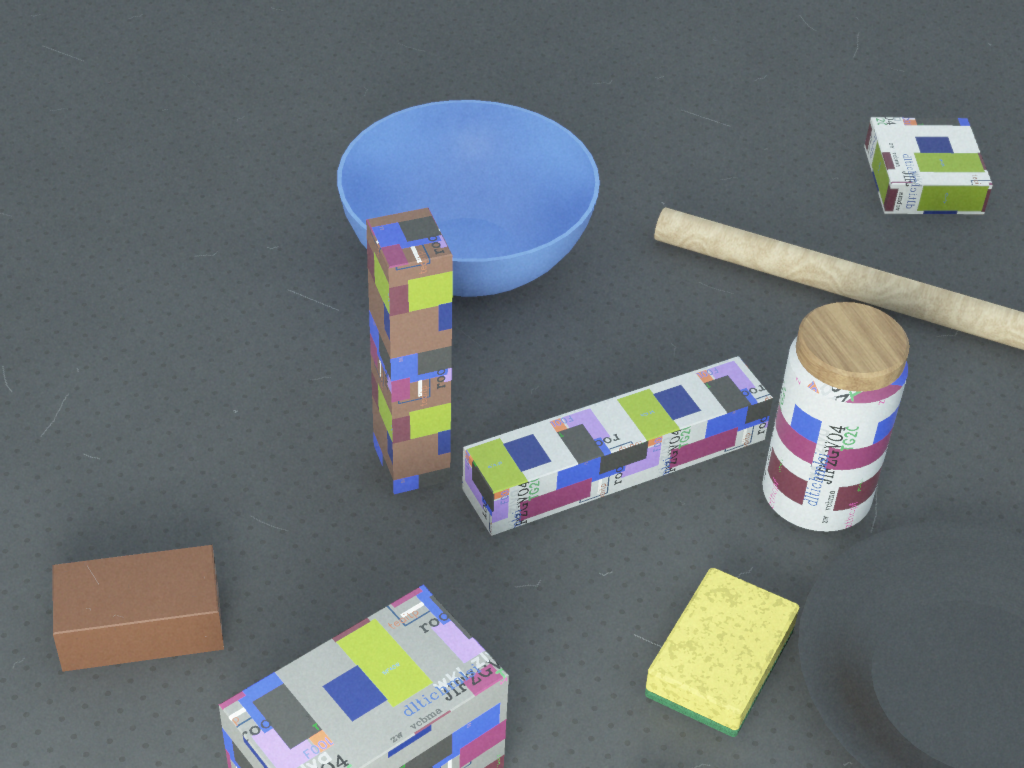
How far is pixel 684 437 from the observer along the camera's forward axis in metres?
1.068

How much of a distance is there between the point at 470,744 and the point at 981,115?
771 millimetres

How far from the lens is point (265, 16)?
1.451 metres

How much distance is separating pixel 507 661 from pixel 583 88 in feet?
1.909

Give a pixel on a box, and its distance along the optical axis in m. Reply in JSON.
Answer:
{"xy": [614, 444], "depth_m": 1.048}

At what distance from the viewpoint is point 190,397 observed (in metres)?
1.121

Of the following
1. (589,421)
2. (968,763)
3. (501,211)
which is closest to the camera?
(968,763)

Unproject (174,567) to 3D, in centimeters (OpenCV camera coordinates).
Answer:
(-19.5, 10.6, 97.2)

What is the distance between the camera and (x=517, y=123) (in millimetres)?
1250

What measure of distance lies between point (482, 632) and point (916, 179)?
0.521m

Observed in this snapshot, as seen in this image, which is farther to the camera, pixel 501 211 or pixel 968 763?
pixel 501 211

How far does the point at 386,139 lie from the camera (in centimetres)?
123.7

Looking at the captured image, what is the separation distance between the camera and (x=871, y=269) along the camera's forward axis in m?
1.200

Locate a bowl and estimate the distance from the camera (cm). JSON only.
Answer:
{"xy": [476, 186], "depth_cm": 126.7}

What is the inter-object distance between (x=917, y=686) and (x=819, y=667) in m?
0.061

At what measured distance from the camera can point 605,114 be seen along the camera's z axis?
4.480 feet

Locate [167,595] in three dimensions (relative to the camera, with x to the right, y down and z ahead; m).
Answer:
(-0.196, 0.120, 0.957)

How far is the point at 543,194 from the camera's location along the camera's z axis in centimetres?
124.9

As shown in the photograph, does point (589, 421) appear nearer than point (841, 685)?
No
